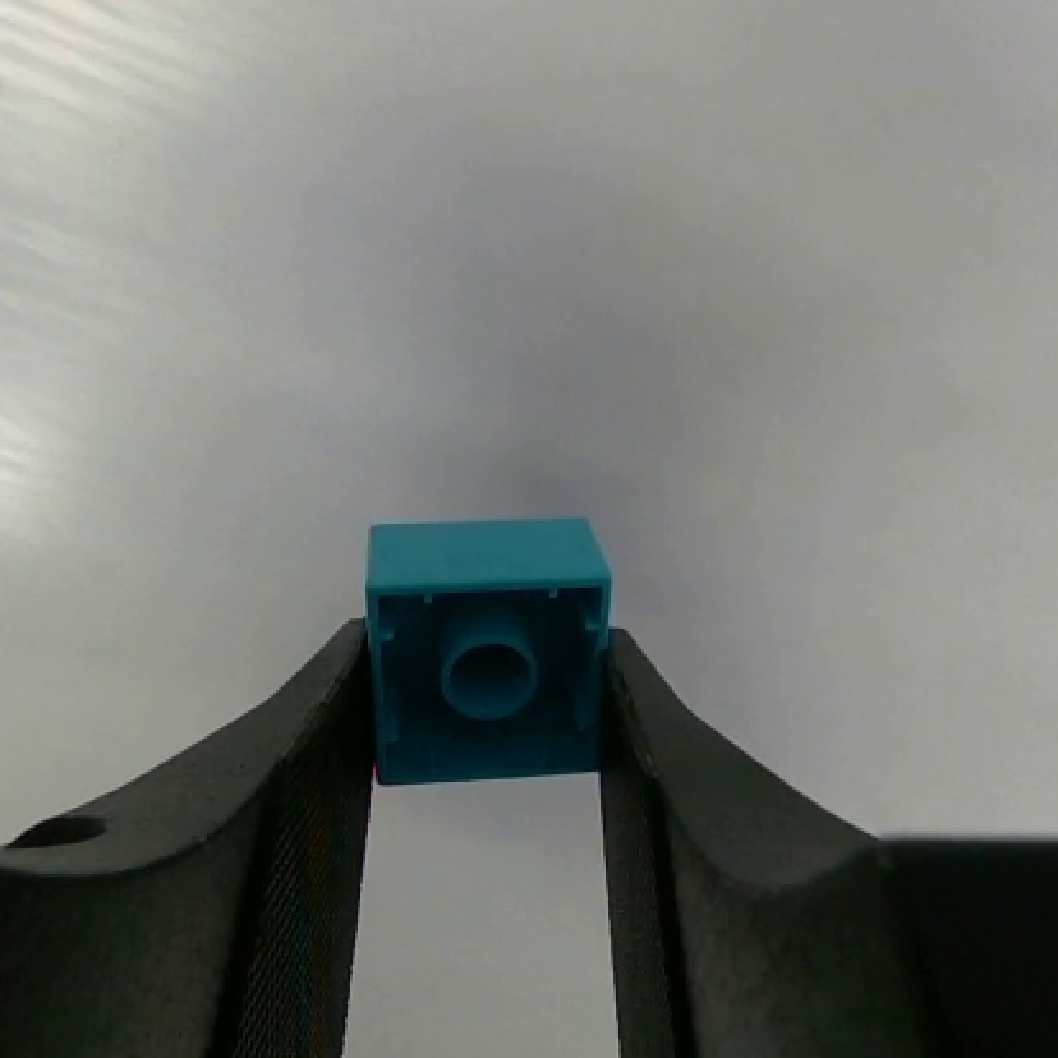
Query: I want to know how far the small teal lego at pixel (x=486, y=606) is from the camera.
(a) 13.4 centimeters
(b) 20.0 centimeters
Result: a
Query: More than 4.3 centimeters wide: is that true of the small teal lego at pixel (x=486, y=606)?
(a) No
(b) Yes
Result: a
